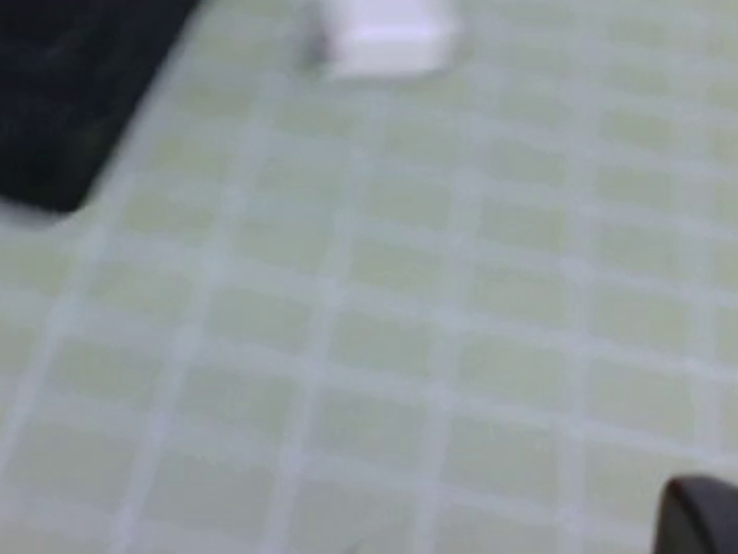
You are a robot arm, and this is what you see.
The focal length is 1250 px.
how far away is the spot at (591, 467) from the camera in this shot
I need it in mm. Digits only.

462

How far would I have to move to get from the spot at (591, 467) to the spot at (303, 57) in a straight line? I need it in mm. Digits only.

250

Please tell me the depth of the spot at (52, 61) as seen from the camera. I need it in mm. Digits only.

490

